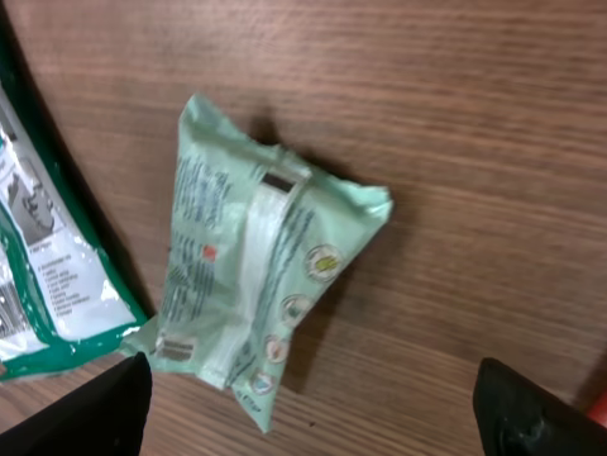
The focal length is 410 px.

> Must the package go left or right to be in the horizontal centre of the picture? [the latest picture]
Right.
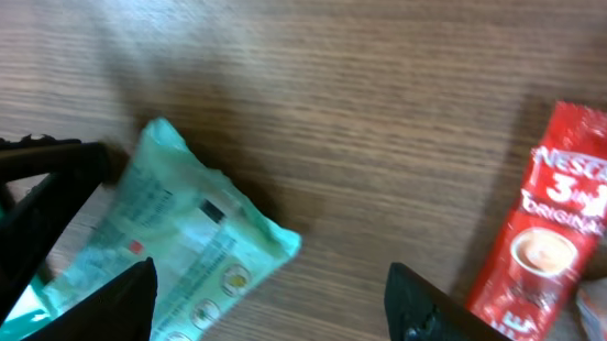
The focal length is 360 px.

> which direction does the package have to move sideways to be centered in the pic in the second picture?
Left.
